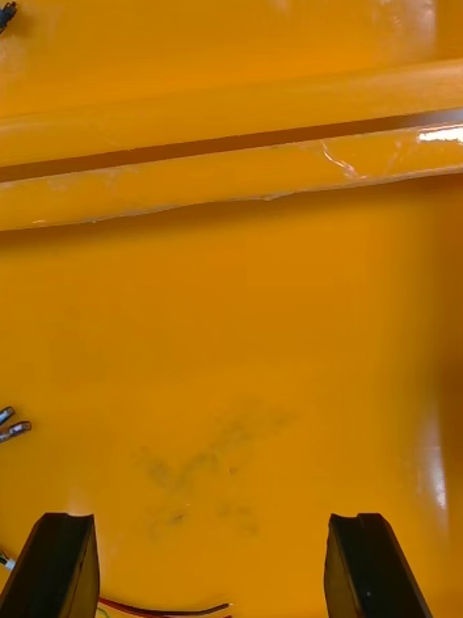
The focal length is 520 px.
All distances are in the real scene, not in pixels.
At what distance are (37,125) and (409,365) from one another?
0.636 ft

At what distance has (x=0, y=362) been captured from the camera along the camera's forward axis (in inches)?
9.54

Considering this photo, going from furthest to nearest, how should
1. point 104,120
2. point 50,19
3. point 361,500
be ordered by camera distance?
1. point 361,500
2. point 50,19
3. point 104,120

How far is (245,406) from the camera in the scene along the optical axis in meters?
0.254

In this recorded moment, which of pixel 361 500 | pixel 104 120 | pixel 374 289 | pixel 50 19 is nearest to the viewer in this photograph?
pixel 104 120

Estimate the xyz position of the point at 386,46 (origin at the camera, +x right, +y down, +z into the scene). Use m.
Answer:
(0.065, -0.111, 0.213)

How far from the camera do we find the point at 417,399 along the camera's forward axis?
0.257m

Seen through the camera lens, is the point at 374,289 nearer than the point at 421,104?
No

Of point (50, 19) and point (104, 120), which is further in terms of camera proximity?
point (50, 19)

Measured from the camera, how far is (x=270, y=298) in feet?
0.788

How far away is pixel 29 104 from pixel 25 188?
74mm

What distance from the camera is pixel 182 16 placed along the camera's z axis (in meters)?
0.204

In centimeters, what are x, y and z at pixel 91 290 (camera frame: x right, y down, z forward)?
(-6.4, -0.8, 23.5)

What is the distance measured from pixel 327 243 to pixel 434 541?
0.558 feet

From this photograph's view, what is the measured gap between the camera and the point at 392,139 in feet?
0.530

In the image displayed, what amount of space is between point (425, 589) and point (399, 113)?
254 mm

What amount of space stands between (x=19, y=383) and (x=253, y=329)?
115mm

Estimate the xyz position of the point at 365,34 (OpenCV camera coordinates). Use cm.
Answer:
(5.6, -11.5, 21.1)

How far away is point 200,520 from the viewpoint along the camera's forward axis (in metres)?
0.270

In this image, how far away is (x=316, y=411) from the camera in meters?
0.257

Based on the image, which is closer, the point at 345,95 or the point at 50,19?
the point at 345,95

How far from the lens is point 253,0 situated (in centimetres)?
20.4

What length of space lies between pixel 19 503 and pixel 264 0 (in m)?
0.262
